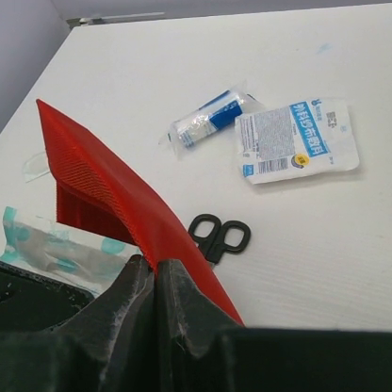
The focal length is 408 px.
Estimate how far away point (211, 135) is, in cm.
46.8
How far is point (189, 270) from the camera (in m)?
0.15
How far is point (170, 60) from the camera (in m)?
0.57
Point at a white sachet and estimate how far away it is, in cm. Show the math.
Pixel: (297, 138)
Endpoints: (237, 148), (352, 131)
Size in the image = √((352 − 237)² + (148 − 131)²) = 116 px
Real size ≈ 11.0 cm
Distance = focal length × real size ÷ size in the image = 408 × 11.0 ÷ 116 = 38.7 cm
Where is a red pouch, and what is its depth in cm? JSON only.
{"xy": [107, 188], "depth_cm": 16.4}
